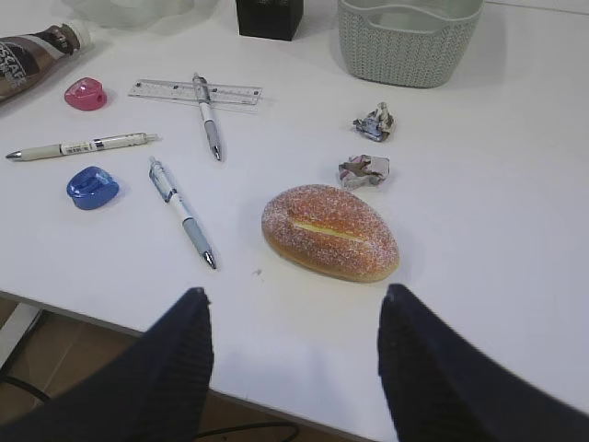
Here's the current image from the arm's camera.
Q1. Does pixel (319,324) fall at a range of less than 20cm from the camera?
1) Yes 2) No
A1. 2

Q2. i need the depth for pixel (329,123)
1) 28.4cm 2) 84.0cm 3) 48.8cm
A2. 3

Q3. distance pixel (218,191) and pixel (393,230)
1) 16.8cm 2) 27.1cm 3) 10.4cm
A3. 1

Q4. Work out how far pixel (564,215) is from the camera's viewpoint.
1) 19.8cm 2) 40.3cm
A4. 2

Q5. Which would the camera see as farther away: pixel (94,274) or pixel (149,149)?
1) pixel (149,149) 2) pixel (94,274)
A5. 1

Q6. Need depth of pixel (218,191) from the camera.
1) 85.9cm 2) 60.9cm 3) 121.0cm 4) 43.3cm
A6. 4

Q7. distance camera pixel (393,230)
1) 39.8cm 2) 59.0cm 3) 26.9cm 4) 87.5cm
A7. 1

